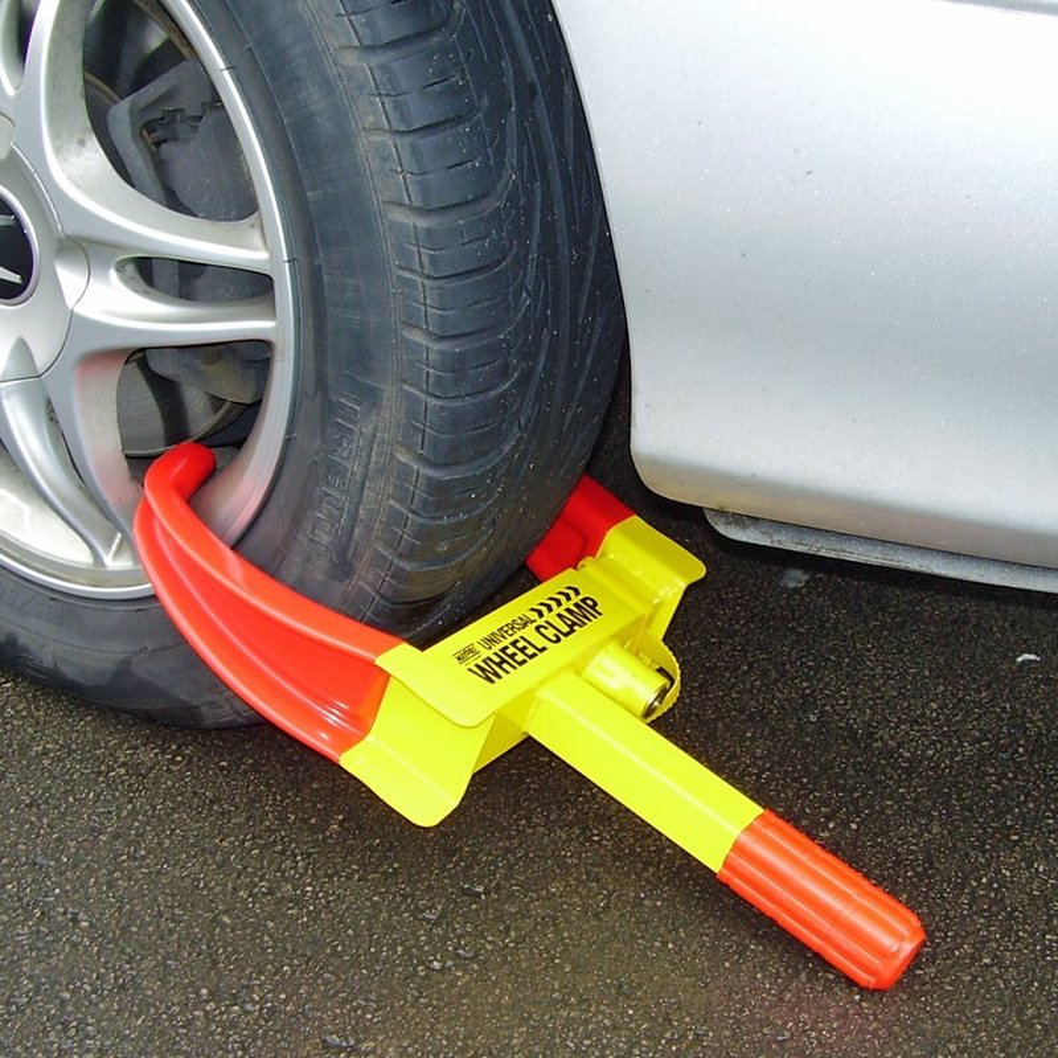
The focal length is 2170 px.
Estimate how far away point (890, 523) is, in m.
1.10
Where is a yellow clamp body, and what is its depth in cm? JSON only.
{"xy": [558, 696], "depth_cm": 117.8}
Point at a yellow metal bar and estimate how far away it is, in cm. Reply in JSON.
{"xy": [642, 767], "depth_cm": 114.8}
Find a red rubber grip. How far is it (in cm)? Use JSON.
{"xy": [823, 902], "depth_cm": 111.9}
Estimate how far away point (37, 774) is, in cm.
126.5
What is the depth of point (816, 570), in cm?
146.0
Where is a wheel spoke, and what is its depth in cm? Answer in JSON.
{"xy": [158, 318], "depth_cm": 116.3}
